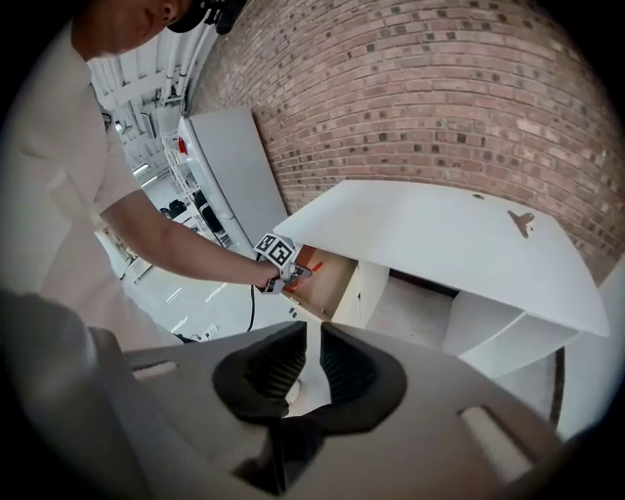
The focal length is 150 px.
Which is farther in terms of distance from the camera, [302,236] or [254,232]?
[254,232]

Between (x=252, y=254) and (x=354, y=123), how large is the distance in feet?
4.255

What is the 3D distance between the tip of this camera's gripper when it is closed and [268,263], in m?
0.300

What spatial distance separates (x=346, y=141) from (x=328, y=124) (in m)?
0.154

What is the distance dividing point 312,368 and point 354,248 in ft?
2.587

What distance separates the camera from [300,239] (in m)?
0.488

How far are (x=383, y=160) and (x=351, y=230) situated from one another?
553mm

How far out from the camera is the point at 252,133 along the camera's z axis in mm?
1006

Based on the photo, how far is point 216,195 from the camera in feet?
3.230

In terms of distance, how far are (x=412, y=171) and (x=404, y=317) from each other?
87.8cm

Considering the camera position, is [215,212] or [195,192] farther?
[195,192]

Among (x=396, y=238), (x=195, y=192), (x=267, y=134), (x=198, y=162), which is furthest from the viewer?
(x=195, y=192)

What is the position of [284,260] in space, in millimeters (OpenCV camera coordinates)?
(-73, 31, 386)

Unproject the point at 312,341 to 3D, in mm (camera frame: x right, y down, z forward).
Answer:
(-2, 592, 852)

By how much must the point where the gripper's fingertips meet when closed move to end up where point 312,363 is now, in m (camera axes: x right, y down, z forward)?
(0.005, 0.631, 0.640)

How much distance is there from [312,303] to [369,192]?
0.571m

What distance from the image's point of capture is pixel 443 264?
0.269m

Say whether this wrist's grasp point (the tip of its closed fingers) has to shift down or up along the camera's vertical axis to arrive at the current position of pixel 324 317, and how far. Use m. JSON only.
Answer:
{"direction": "down", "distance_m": 0.183}

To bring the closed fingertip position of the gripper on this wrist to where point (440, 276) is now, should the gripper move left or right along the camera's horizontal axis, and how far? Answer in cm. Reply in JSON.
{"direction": "right", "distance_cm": 27.7}

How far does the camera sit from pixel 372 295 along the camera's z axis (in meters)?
0.750

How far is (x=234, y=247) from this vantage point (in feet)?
7.057

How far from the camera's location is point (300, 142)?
3.069ft

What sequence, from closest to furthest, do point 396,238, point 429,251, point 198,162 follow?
1. point 429,251
2. point 396,238
3. point 198,162

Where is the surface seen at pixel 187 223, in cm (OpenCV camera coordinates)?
(-175.1, -36.1, 170.3)

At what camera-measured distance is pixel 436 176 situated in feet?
1.821

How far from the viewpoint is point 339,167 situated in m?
0.889
